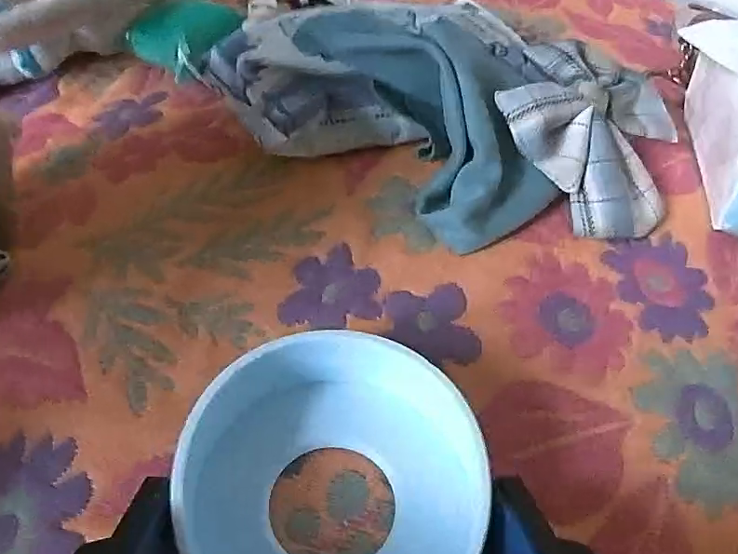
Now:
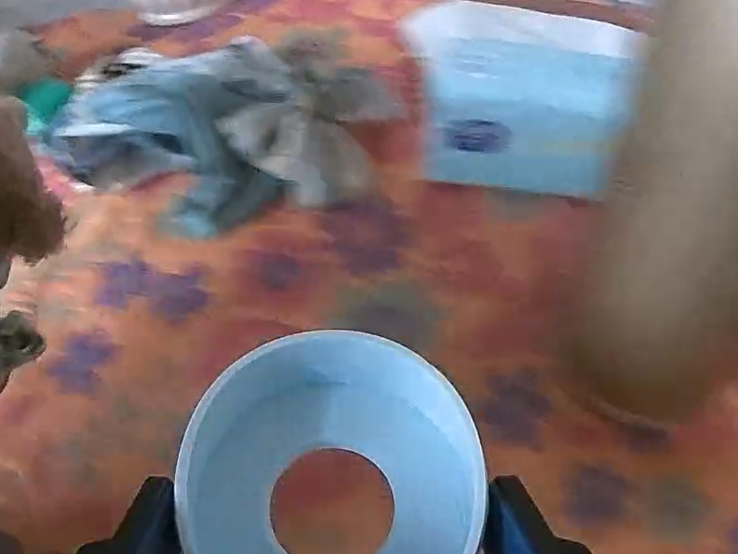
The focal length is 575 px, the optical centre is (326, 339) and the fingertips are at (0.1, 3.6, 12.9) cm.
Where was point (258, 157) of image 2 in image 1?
[538, 152]
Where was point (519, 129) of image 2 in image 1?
out of view
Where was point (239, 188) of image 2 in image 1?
[507, 189]
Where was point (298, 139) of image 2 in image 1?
[585, 141]
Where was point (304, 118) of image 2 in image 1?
[593, 115]
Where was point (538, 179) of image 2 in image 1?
out of view
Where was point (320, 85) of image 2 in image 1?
[600, 77]
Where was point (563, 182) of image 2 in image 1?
out of view
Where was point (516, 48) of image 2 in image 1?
out of view
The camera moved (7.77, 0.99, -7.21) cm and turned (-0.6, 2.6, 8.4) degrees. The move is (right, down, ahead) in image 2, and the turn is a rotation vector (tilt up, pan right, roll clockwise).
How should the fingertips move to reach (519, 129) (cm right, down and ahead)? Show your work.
In image 1: out of view, so can't triangulate
Depth by eye: about 20.8 cm
Right of the camera: about 7.7 cm
Down from the camera: about -8.3 cm
Offset = (right, down, depth) - fingertips = (7.7, -8.3, 20.8) - (0.1, 3.6, 12.9) = (7.6, -11.9, 7.9) cm
Between the fingers? no
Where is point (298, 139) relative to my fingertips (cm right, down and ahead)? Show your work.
In image 1: (585, 141)
Lens distortion: too large to triangulate
Depth by eye: about 23.6 cm
Right of the camera: about -1.2 cm
Down from the camera: about -8.6 cm
Offset = (right, down, depth) - fingertips = (-1.2, -8.6, 23.6) - (0.1, 3.6, 12.9) = (-1.3, -12.2, 10.7) cm
Between the fingers? no
